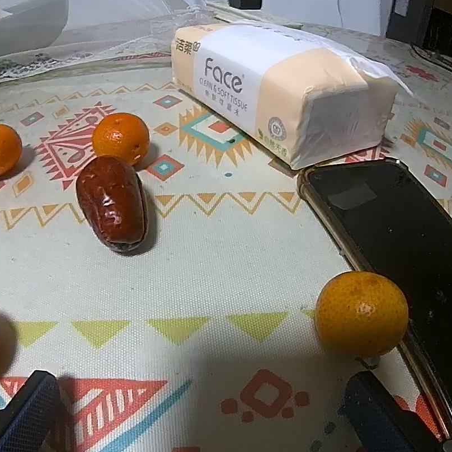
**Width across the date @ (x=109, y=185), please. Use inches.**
approximately 1.1 in

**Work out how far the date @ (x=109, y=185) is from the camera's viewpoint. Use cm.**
approximately 13.9 cm

